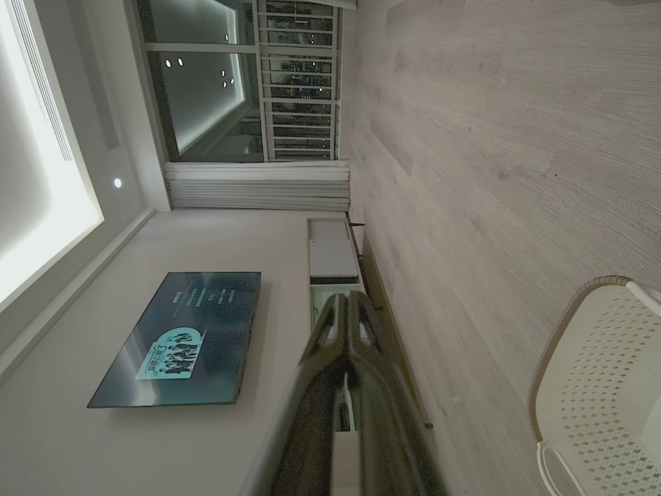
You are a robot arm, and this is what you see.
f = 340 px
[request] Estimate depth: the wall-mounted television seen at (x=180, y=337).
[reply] Approximately 1.89 m.
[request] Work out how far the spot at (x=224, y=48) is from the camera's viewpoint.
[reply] Somewhere near 4.00 m.
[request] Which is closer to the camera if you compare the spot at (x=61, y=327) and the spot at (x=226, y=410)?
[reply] That would be the spot at (x=226, y=410).
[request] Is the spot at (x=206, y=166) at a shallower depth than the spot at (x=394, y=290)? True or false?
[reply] false
